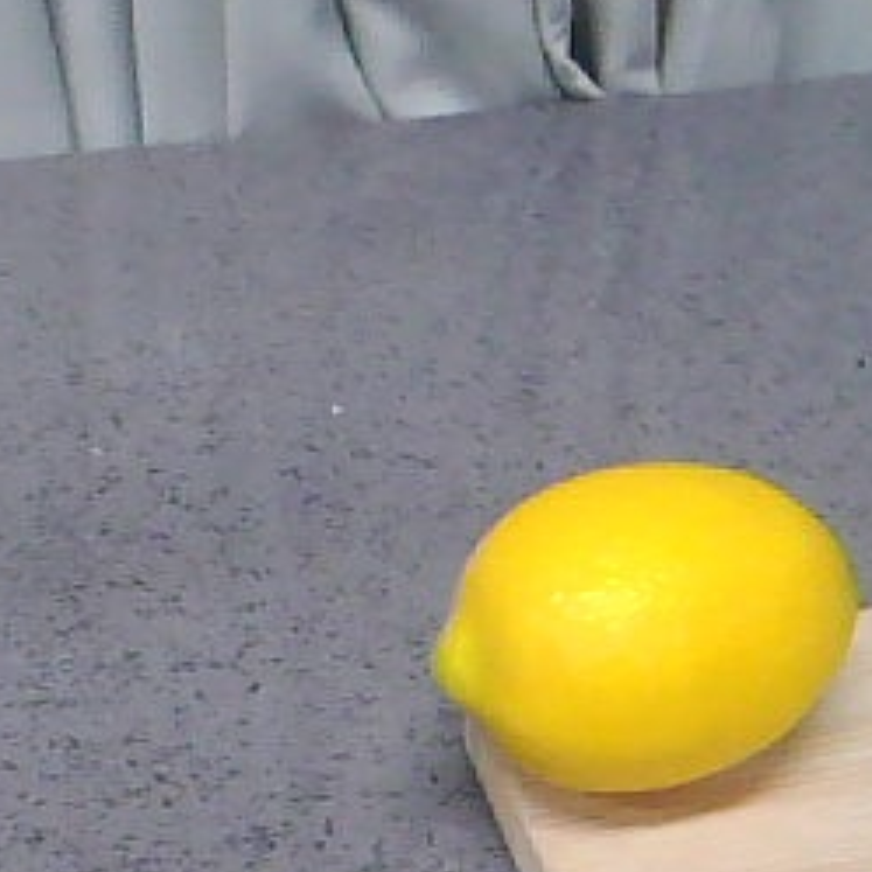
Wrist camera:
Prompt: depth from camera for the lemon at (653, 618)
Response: 321 mm.

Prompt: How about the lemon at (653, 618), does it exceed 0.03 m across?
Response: Yes.

